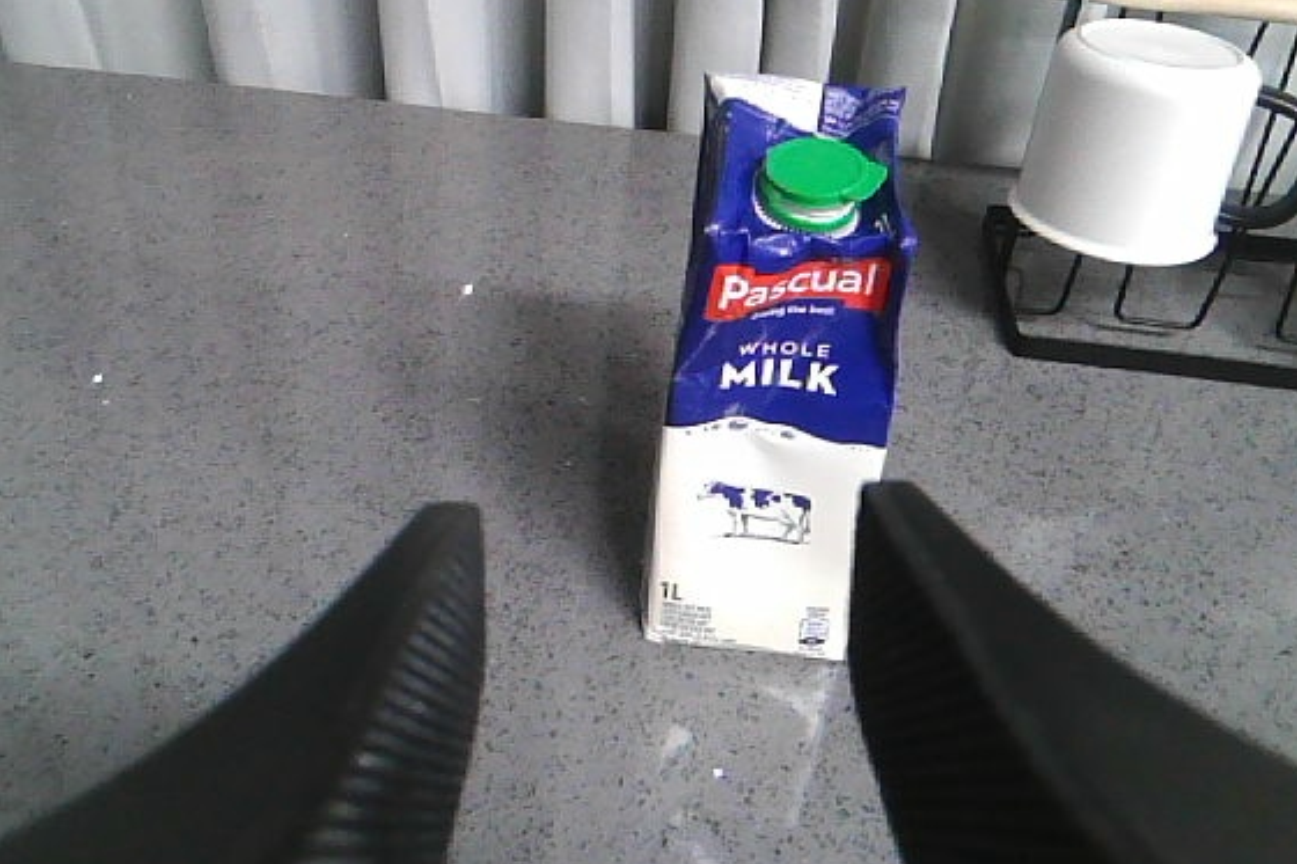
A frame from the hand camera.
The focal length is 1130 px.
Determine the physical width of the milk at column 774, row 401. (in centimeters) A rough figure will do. around 7 centimeters
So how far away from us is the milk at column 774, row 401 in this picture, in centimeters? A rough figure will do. around 36 centimeters
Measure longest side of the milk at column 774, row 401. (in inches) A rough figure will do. around 8 inches
